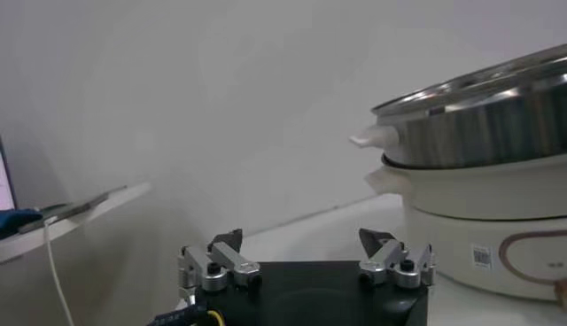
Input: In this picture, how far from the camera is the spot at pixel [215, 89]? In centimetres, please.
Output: 68.3 cm.
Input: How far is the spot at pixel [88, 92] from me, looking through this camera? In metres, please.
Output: 0.700 m.
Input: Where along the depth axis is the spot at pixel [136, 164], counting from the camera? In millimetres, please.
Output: 723 mm.
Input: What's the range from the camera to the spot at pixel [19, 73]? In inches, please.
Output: 27.6 in.
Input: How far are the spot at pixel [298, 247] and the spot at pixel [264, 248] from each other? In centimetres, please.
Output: 8.5 cm.
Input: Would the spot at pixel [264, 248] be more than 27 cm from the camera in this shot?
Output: Yes.
